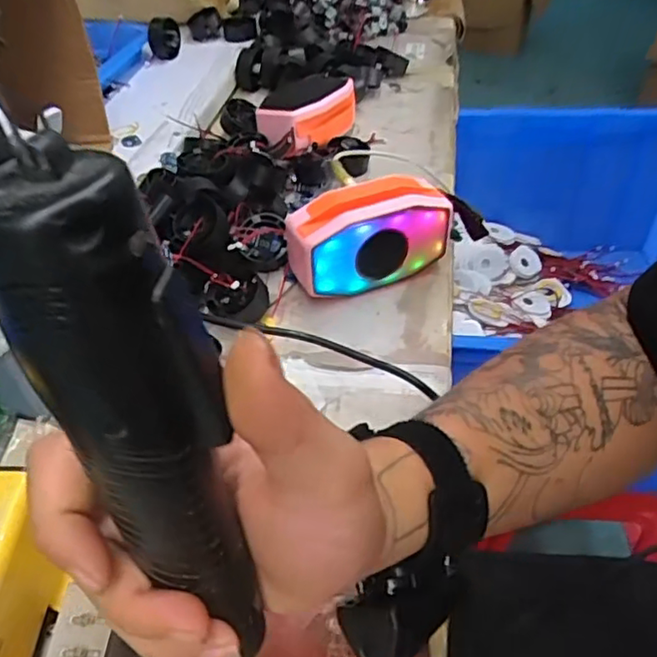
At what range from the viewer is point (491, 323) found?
819 mm

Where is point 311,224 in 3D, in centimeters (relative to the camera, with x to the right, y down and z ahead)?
(-1.5, -8.9, 53.9)

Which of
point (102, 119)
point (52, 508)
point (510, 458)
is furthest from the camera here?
point (102, 119)

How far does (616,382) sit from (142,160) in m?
0.598

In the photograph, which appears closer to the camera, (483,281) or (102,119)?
(102,119)

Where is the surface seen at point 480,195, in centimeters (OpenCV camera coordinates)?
(22.6, -19.6, 94.0)

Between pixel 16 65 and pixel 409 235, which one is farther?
pixel 16 65

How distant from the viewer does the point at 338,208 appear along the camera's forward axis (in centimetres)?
54.2

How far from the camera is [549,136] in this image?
2.978ft

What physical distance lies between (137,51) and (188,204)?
487 millimetres

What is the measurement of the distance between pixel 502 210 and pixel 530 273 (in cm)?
10.7

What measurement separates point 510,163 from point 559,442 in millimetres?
709

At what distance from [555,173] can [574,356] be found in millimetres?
681

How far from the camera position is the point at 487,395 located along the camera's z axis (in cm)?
29.3

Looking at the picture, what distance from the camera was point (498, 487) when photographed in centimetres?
27.4

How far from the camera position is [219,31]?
99.5 centimetres

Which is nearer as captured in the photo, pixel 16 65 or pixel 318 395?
pixel 318 395

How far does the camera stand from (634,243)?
101.9cm

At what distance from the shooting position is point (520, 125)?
35.75 inches

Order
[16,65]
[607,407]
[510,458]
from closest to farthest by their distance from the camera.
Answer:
1. [510,458]
2. [607,407]
3. [16,65]

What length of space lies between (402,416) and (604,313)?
0.596 feet

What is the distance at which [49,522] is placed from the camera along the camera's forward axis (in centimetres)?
17.3

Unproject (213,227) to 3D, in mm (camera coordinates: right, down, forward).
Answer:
(-104, -91, 563)
